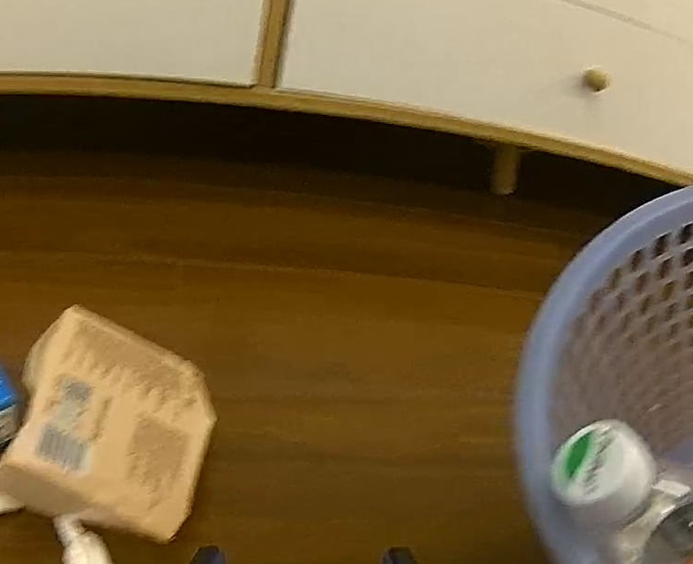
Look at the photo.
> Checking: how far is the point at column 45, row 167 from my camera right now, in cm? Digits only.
67.5
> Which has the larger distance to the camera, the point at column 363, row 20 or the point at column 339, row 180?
point at column 339, row 180
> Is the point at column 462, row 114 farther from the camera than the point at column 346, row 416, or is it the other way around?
point at column 462, row 114
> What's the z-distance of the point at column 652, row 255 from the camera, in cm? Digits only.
30.6
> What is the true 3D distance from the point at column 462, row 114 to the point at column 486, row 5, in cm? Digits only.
11.1
